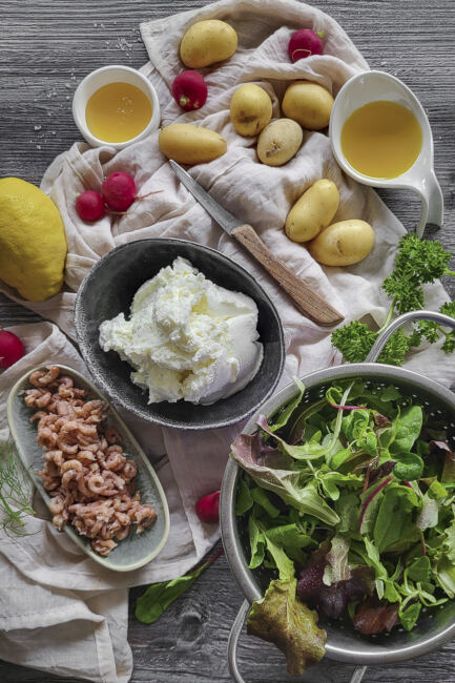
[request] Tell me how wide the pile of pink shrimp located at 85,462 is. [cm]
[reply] Roughly 6.7 centimeters.
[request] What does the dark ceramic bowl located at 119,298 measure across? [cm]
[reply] Looks like 17.0 centimeters.
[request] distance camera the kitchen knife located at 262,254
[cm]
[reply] Its depth is about 78.0 centimeters.
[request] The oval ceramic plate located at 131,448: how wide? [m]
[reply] Close to 0.087 meters.
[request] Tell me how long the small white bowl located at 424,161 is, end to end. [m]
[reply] I'd put the small white bowl located at 424,161 at 0.139 meters.
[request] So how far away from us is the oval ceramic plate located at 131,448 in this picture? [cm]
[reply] The oval ceramic plate located at 131,448 sits about 78.2 centimeters away.
